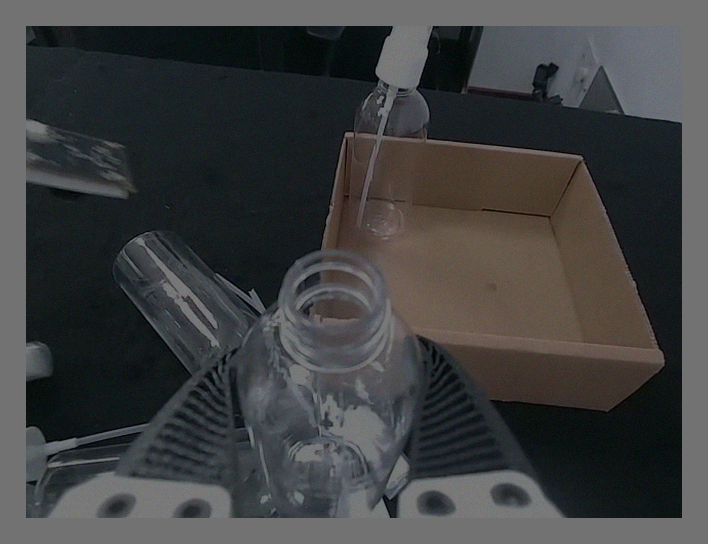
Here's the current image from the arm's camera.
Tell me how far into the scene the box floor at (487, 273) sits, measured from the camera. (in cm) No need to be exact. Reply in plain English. About 28 centimeters.
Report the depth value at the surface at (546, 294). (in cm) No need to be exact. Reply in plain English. About 27 centimeters from the camera.
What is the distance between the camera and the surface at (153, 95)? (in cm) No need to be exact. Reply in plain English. It's 37 centimeters away.
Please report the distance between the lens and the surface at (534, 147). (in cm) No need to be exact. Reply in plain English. Its depth is about 35 centimeters.
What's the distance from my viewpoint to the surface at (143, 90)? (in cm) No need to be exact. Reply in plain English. Estimated at 37 centimeters.
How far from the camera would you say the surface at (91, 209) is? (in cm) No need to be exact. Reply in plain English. Close to 30 centimeters.
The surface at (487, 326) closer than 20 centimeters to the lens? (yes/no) no
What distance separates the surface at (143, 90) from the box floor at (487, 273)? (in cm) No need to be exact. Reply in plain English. Somewhere around 30 centimeters.
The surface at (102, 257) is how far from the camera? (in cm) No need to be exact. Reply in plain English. It's about 28 centimeters away.
